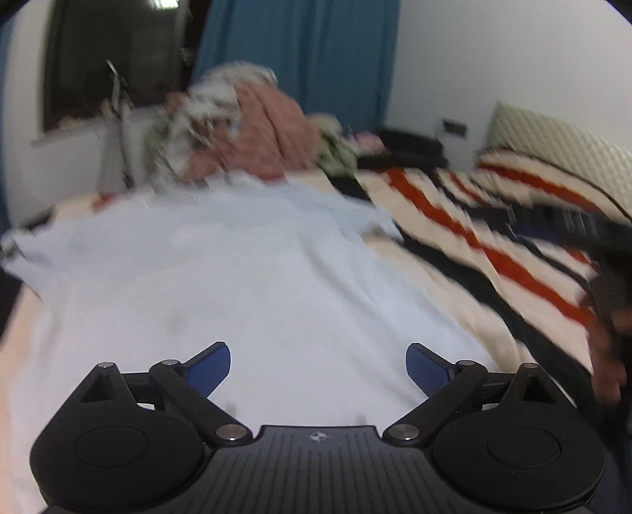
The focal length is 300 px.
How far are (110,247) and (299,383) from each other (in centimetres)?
38.0

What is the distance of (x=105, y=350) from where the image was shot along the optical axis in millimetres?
234

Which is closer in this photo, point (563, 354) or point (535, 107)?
point (563, 354)

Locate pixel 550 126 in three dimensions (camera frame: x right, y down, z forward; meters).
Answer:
(1.125, -0.722, 0.962)

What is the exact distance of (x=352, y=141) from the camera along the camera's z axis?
1604mm

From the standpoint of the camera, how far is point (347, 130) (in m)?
1.926

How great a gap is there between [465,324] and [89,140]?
6.002 feet

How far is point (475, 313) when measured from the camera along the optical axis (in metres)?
0.364

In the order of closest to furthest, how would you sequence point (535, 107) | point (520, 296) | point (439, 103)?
1. point (520, 296)
2. point (535, 107)
3. point (439, 103)

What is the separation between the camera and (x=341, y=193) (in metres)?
0.708

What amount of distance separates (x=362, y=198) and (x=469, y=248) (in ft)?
0.942

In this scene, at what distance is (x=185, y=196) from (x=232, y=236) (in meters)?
0.224

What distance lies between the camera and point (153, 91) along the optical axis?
1.276 metres

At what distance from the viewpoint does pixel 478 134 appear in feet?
4.600

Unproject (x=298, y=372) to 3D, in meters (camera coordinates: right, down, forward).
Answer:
(-0.018, 0.084, 0.243)

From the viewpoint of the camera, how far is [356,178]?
0.803 meters

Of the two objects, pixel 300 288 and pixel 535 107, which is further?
pixel 535 107

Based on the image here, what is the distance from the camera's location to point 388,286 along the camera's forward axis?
0.396 metres

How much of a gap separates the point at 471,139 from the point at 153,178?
1783mm

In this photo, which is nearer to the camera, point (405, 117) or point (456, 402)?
point (456, 402)

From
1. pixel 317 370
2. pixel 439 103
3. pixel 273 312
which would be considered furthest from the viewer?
pixel 439 103

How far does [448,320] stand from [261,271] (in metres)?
0.248

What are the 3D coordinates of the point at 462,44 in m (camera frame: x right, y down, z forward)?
(0.879, -1.423, 1.228)
